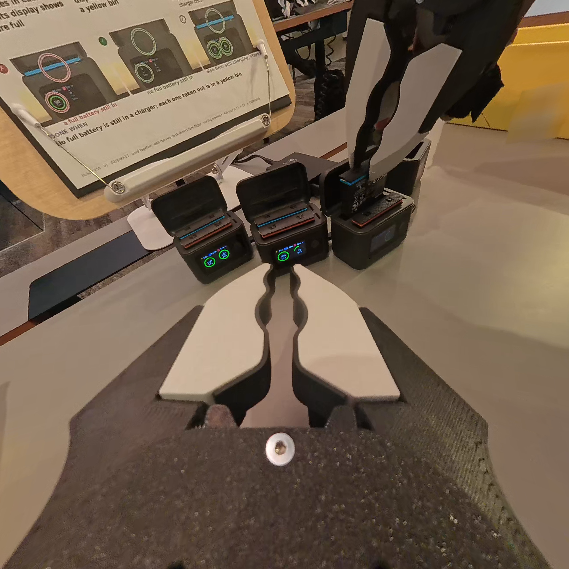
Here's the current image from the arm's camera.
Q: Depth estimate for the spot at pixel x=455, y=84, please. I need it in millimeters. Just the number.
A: 136
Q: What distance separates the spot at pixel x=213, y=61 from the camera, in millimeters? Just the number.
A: 275
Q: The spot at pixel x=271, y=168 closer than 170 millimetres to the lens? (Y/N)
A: N.
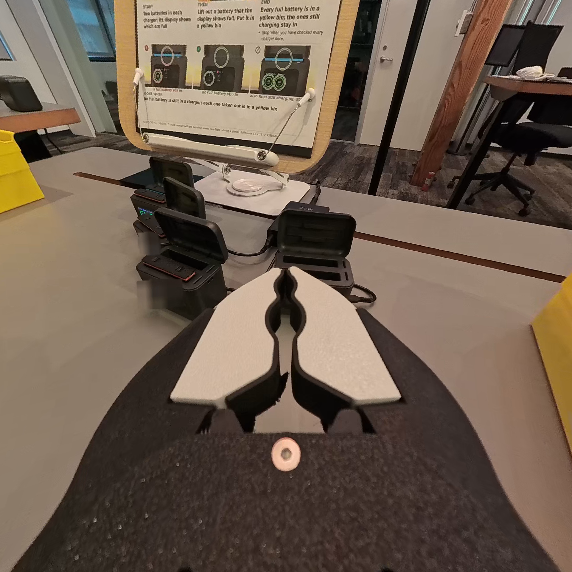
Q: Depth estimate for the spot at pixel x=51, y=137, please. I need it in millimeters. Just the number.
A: 3199
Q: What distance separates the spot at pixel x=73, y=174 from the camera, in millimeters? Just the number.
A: 534
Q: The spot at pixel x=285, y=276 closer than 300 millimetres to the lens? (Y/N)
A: Y.
